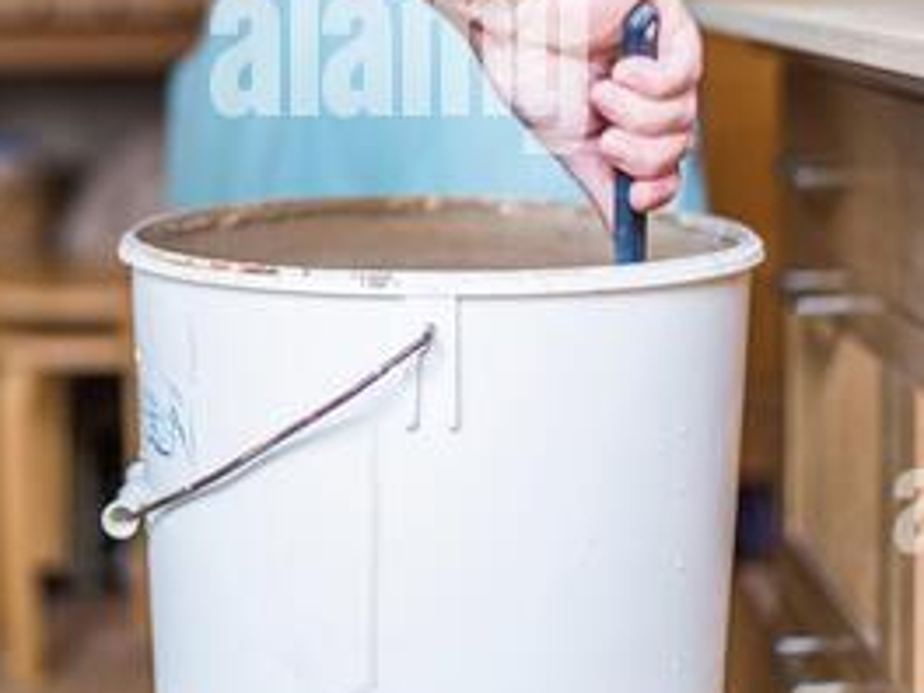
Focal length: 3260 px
Q: What's the camera depth reading for the white plastic bucket at pixel column 439, row 481?
A: 1.67 meters
Q: What's the camera depth reading for the bucket handle at pixel column 141, row 509?
A: 1.73 meters
Q: What's the camera depth reading for the point at column 495, row 358?
A: 1.65 meters
Q: What's the camera depth reading for the point at column 582, row 362?
A: 1.66 meters
Q: What's the camera depth reading for the point at column 257, row 537?
A: 1.70 meters
Q: What's the camera depth reading for the point at column 453, row 166?
A: 2.07 meters
Q: how far away is the bucket handle at pixel column 141, row 509 from the white plastic bucket at pixel column 439, row 481
A: 0.17 meters
